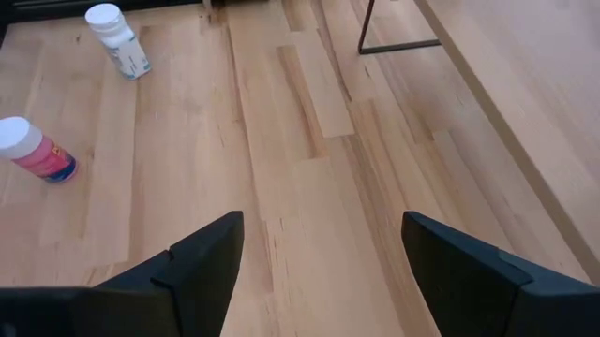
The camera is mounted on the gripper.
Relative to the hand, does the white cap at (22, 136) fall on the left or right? left
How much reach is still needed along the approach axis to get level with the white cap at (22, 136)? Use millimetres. 181
